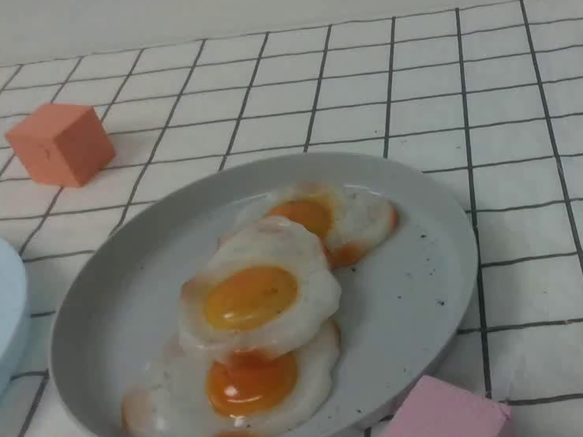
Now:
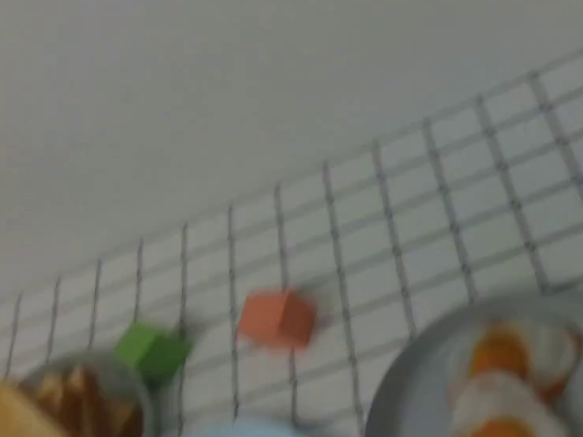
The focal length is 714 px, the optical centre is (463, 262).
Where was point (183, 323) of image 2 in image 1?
out of view
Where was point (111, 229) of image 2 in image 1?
out of view
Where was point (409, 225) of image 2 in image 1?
[265, 97]
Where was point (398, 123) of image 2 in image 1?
[297, 22]
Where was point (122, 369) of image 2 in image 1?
out of view
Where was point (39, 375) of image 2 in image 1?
out of view
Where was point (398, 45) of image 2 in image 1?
out of view
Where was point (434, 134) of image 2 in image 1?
[329, 35]
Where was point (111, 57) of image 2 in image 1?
out of view
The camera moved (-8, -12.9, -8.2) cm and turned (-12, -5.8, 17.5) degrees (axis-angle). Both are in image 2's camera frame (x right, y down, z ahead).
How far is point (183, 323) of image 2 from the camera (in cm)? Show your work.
Same point in image 1: out of view, so can't triangulate
Estimated depth ≈ 55.8 cm
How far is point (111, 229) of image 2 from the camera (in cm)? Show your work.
Same point in image 1: out of view, so can't triangulate
Estimated depth ≈ 65.4 cm
